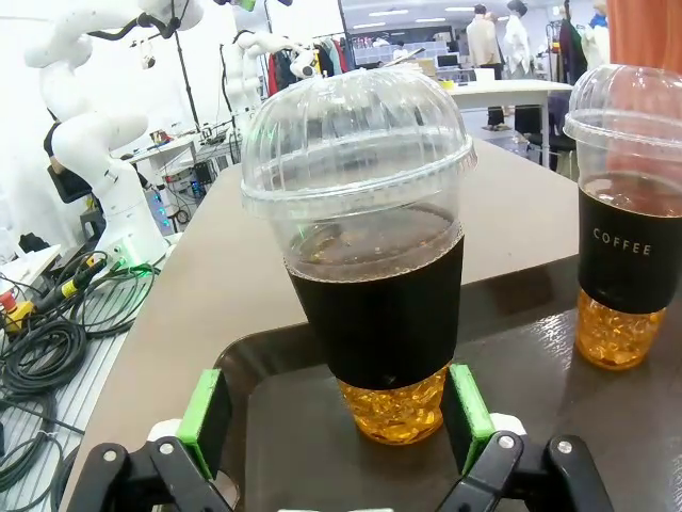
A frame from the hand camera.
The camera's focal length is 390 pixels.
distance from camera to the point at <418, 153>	0.4 ft.
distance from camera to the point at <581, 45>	11.0 ft.
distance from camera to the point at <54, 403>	1.5 ft.
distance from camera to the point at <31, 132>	7.7 ft.
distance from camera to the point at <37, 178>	8.2 ft.
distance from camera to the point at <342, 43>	13.6 ft.
